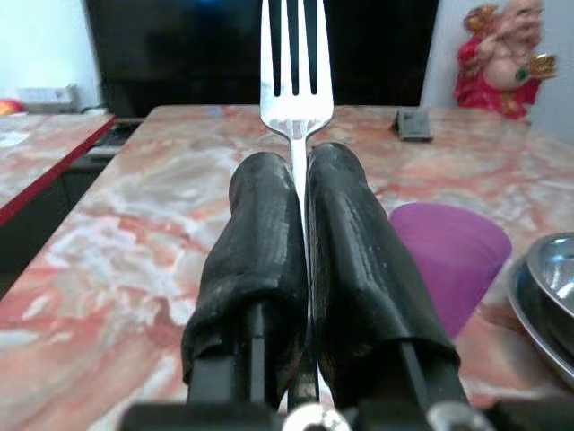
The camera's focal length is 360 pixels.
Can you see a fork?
Yes

